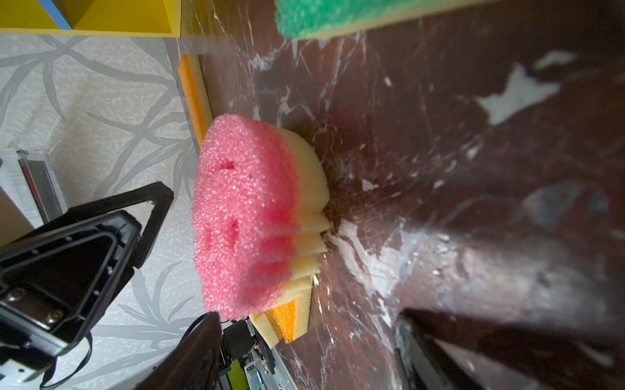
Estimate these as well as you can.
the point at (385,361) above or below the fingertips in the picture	Below.
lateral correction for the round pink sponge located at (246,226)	Left.
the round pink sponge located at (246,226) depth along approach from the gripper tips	13 mm.
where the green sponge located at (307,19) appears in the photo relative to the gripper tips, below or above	Above.
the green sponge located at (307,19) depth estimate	68 mm.
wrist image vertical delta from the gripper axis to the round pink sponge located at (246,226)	Up by 37 mm.
